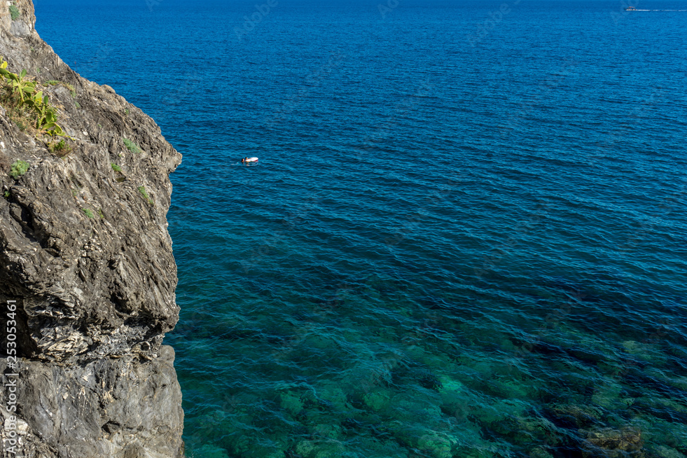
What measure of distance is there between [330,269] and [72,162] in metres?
30.7

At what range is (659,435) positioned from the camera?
33412 millimetres

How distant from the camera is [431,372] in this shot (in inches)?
1522

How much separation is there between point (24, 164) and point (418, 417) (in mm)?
27958

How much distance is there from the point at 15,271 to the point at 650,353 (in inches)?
1715

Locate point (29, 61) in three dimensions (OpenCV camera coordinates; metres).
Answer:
(-17.89, -9.55, 28.82)

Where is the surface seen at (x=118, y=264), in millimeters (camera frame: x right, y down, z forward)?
(-10143, 1591, 22732)

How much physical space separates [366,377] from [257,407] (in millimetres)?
8287

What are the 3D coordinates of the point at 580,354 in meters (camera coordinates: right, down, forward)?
(19.01, 10.10, 40.37)

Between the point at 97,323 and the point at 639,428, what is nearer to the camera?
the point at 97,323

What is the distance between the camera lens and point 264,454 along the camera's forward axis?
104 feet

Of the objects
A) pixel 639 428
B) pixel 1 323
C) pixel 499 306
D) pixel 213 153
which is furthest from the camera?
pixel 213 153

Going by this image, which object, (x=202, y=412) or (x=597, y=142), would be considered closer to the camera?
(x=202, y=412)

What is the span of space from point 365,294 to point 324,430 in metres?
15.6

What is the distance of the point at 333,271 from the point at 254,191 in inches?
802

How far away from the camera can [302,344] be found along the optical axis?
40829 mm

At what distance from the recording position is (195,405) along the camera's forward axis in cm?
3479

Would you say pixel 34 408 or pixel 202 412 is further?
pixel 202 412

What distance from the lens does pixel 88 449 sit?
2413 centimetres

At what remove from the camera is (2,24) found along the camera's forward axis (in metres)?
28.4

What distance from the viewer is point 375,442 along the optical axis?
32.9 meters

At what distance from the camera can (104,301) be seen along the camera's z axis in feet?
74.0

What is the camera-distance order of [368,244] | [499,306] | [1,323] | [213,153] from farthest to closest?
1. [213,153]
2. [368,244]
3. [499,306]
4. [1,323]
